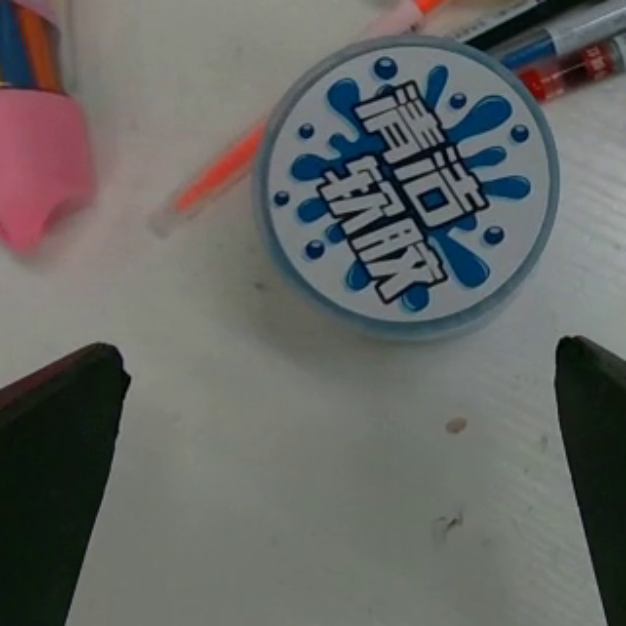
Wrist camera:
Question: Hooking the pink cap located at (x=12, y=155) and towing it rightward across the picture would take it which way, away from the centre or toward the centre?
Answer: toward the centre

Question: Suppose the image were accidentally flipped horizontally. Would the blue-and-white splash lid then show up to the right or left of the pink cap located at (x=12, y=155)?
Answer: left

